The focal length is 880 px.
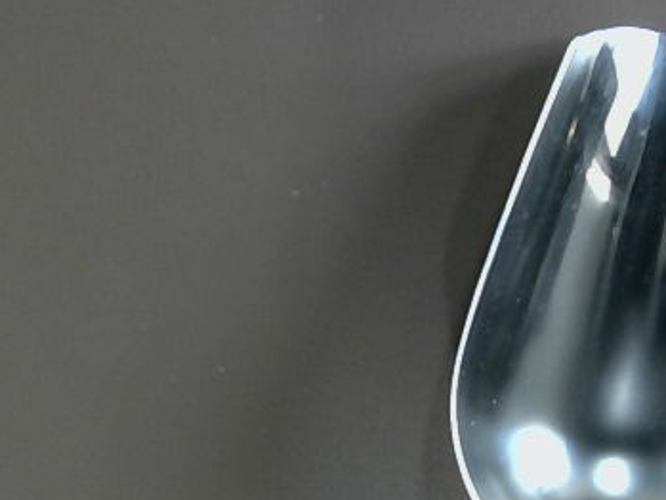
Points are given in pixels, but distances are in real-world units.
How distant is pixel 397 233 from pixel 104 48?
117 millimetres

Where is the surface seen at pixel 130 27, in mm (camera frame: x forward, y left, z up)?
(311, 67, 75)

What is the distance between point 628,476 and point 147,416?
16.2cm

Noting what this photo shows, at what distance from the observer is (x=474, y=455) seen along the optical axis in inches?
10.36

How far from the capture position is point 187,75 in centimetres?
31.1

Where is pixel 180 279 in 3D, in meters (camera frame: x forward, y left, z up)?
(0.311, 0.052, -0.010)

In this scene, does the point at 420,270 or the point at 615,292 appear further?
the point at 420,270

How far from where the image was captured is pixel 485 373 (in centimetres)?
26.3

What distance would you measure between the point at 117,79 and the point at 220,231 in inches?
2.41

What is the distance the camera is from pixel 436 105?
309mm

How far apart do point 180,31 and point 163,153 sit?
4.2 centimetres

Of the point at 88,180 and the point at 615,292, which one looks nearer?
the point at 615,292

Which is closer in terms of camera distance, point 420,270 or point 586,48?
point 586,48

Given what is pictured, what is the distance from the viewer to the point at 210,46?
0.311 meters

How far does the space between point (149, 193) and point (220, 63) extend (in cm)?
5.0

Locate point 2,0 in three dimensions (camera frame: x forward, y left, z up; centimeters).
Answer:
(31.2, 10.8, 8.2)

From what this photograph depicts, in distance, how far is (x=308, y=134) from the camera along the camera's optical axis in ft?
1.018

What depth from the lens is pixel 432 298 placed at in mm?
309

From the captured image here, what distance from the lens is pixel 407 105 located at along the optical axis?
1.015ft

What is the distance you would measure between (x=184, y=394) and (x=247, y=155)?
0.085m

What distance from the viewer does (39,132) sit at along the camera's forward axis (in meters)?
0.312
